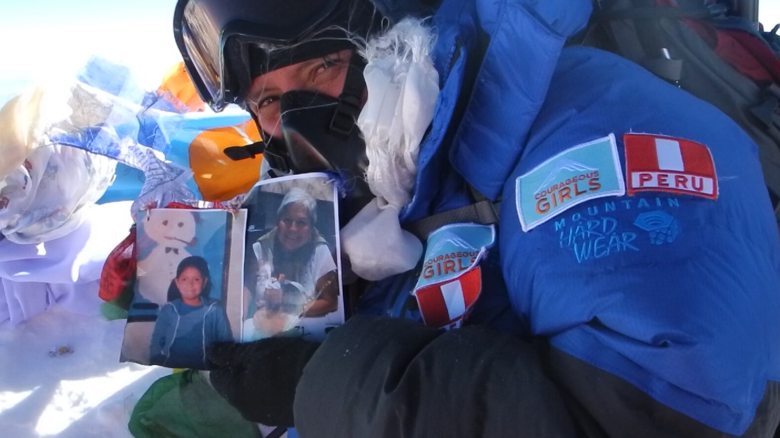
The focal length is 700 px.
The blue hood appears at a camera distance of 57.4 cm.
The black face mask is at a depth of 73.5 cm.
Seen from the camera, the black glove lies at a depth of 64.9 cm.
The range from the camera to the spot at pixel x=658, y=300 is 47.2 cm.
